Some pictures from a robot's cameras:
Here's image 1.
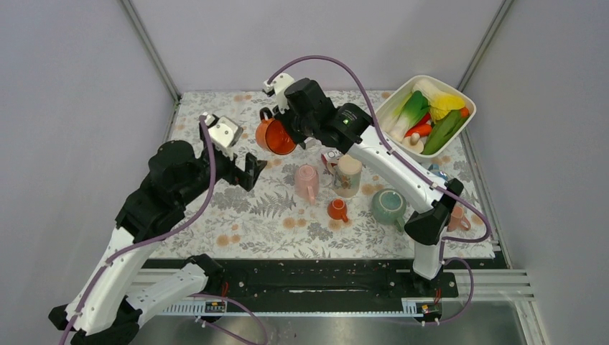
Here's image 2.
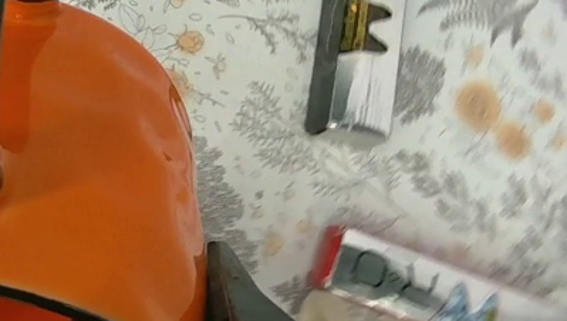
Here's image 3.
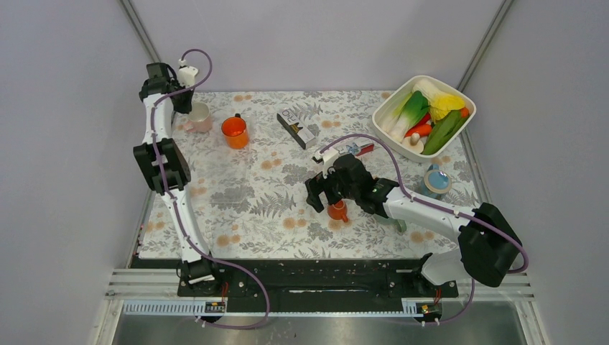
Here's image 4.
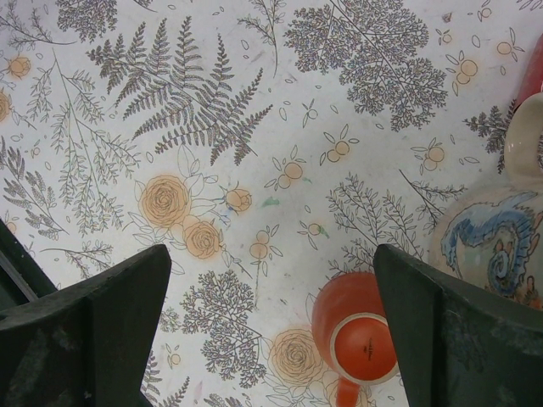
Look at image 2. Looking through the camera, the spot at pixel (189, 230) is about eleven centimetres away.
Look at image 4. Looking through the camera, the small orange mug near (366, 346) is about nineteen centimetres away.
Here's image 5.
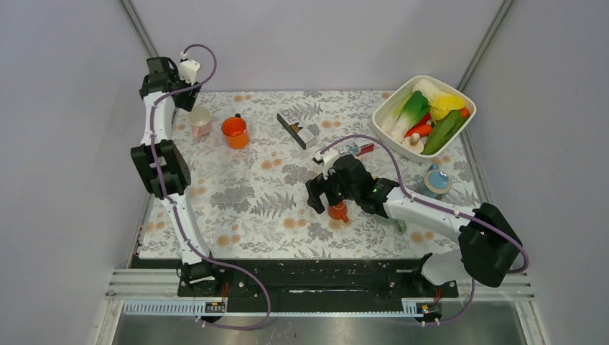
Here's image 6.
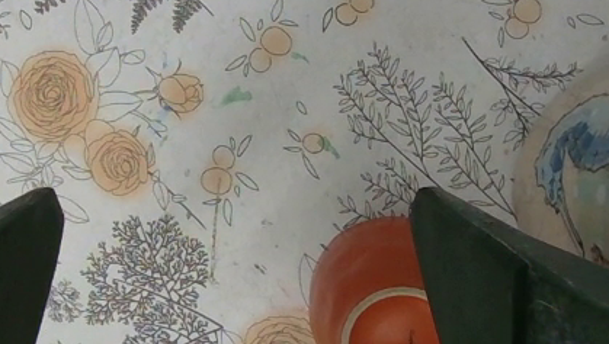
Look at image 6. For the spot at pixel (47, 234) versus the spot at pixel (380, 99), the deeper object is the spot at pixel (380, 99).
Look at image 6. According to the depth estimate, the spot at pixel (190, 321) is twenty-six centimetres from the camera.
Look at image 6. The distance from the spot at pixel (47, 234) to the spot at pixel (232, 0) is fourteen centimetres.
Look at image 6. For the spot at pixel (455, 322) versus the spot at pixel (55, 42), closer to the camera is the spot at pixel (455, 322).
